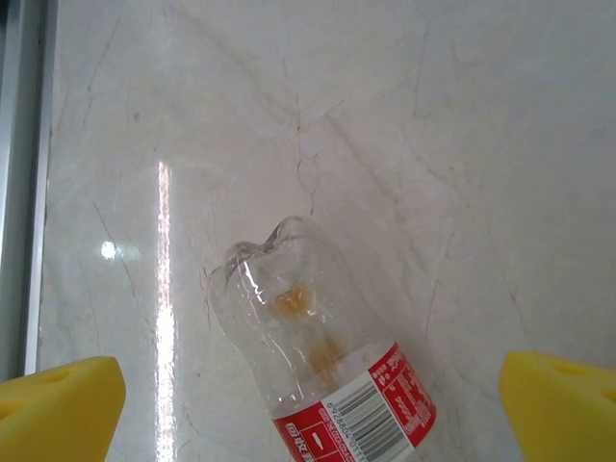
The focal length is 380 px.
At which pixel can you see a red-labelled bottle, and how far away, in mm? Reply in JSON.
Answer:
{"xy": [323, 366], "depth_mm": 143}

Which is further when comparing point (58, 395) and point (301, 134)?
point (301, 134)

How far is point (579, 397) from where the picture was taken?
68mm

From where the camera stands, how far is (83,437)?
0.078 meters

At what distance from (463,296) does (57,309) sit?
0.713 ft

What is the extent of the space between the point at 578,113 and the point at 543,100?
20 millimetres

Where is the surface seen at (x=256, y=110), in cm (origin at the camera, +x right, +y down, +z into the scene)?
(-2.8, -7.2, 22.1)

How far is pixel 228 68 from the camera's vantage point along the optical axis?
0.747 feet

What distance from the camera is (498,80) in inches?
8.63

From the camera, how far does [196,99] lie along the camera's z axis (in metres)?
0.225

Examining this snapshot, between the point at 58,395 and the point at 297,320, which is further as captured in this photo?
the point at 297,320

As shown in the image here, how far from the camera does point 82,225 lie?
212mm

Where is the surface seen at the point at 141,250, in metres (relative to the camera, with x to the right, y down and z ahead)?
(-0.090, 0.010, 0.208)

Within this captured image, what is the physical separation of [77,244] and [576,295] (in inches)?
10.60

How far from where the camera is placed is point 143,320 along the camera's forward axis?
200 mm

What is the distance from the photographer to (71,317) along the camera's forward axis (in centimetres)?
20.2

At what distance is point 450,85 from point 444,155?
0.044m
